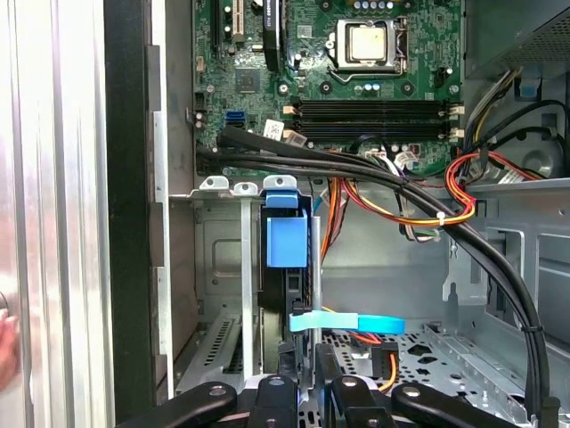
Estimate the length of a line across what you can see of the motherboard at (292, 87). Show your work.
True size ≈ 24.4 cm
Opposite edges: (194, 87), (460, 87)
Size in the image = 460 - 194 = 266 px
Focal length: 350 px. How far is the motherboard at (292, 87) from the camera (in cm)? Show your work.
Distance from the camera = focal length * true size / size in the image = 350 * 24.4 / 266 = 32.1 cm
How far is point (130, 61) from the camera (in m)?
0.163
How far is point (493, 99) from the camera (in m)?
0.308
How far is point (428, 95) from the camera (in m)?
0.324
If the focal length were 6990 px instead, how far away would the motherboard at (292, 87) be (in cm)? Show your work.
Distance from the camera = focal length * true size / size in the image = 6990 * 24.4 / 266 = 641.2 cm
